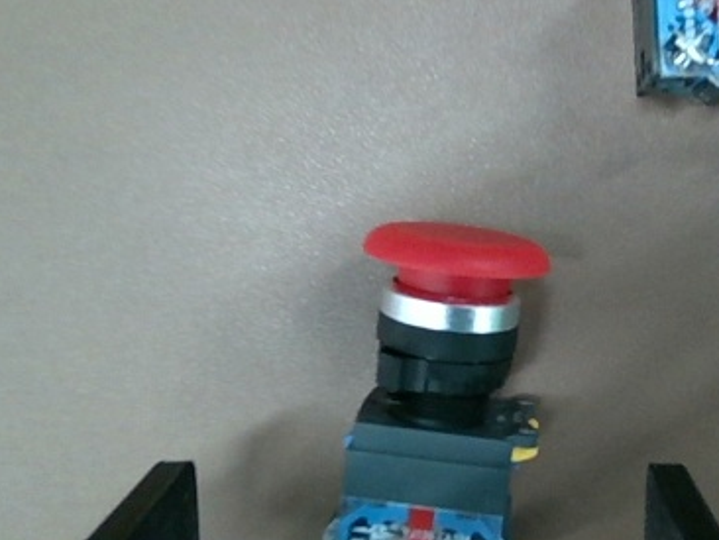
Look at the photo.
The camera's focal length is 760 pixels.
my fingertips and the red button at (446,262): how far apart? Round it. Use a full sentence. The gap from the gripper tips to the red button at (446,262) is around 5 cm.
